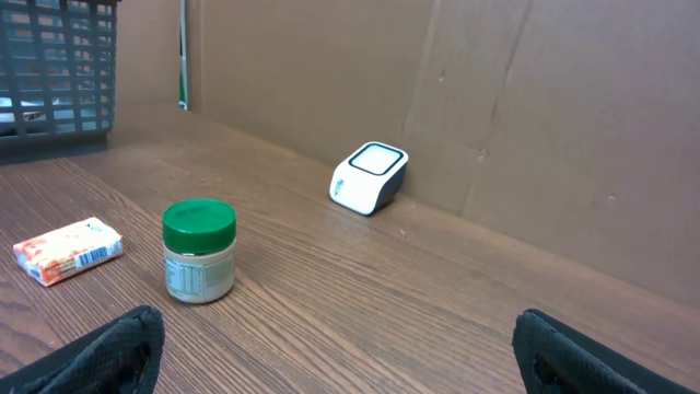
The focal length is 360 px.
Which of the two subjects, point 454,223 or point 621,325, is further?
point 454,223

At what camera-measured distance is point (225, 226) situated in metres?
0.327

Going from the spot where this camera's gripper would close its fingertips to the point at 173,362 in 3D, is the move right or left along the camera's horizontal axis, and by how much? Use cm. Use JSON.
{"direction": "left", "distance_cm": 14.0}

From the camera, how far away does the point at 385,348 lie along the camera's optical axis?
33.5 cm

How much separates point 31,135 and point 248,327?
489 millimetres

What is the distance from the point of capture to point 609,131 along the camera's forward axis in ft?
1.597

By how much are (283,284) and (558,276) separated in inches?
15.27

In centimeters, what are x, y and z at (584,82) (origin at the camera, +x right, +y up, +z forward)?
(33.1, 15.7, 48.8)

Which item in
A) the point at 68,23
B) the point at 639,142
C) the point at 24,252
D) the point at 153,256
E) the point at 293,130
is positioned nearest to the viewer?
the point at 24,252

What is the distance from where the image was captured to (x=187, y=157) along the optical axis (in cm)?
68.1

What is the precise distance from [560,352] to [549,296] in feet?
1.464

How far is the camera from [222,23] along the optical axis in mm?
892

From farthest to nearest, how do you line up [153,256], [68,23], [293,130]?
1. [293,130]
2. [68,23]
3. [153,256]

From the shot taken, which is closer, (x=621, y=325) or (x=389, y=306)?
(x=389, y=306)

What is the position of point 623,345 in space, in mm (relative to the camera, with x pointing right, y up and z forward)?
(310, -167, 392)

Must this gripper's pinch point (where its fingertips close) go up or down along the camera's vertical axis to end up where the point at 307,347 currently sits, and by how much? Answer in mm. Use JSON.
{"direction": "down", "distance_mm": 103}

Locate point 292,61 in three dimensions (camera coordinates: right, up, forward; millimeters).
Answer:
(-119, 293, 776)

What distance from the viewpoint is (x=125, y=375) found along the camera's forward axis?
0.079 m

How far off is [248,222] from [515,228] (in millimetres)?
430

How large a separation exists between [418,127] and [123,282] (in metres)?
0.503

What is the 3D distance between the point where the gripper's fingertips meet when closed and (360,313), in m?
0.290

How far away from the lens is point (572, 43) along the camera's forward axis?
0.485 m

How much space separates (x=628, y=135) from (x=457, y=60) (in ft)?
0.863

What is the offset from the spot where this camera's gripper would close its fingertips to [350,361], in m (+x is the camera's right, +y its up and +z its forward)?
(0.004, -0.113, 0.219)

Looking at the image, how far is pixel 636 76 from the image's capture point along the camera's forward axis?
457 millimetres

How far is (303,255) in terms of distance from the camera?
449 millimetres
